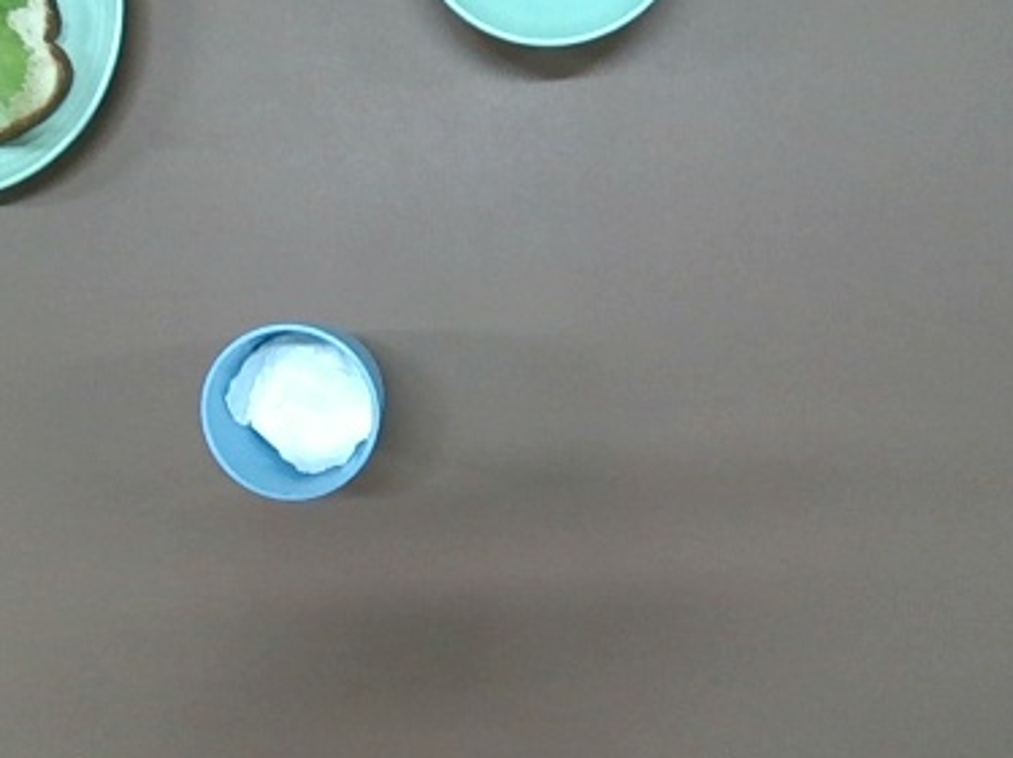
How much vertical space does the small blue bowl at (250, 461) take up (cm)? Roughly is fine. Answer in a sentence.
The small blue bowl at (250, 461) stands 8 centimeters high.
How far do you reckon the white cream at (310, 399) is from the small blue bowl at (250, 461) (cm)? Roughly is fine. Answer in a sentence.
In the real scene, the white cream at (310, 399) and the small blue bowl at (250, 461) are separated by 4 centimeters, point to point.
